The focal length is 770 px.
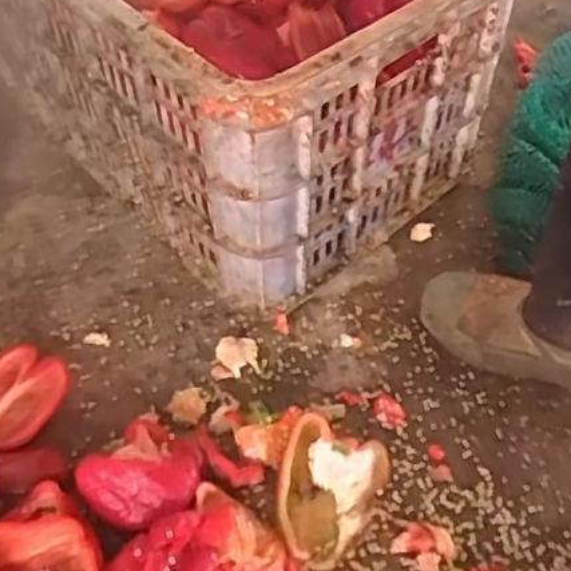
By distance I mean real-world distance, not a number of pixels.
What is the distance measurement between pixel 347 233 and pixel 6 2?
15.74 inches

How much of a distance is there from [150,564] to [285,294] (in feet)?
0.91

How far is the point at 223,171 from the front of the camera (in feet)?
1.96

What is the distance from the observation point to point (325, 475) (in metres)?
0.62

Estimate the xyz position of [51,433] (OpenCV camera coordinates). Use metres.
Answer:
(-0.194, 0.122, 0.674)

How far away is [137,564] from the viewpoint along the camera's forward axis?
0.55 metres

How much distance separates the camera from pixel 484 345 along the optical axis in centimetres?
68.2

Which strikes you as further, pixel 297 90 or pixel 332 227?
pixel 332 227

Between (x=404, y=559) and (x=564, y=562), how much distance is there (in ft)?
0.41

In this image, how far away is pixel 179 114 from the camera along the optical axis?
59.3 centimetres

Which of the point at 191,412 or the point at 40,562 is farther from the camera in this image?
the point at 191,412

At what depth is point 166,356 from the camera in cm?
71.9

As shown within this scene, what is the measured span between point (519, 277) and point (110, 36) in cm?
44.0

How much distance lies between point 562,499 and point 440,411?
0.397 ft

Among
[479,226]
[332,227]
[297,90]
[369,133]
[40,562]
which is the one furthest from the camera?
[479,226]

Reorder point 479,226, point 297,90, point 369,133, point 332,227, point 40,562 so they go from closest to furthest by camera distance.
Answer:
point 297,90 < point 40,562 < point 369,133 < point 332,227 < point 479,226

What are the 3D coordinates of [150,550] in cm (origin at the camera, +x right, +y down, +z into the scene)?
(-9.1, 18.0, 55.7)

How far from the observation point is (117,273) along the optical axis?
77.9cm

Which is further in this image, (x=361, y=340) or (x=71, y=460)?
(x=361, y=340)

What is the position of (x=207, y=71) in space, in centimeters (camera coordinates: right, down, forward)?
(-5.2, -14.4, 50.6)

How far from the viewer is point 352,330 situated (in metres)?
0.73

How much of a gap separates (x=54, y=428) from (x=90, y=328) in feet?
0.32

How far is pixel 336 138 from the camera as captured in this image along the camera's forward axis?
24.29 inches
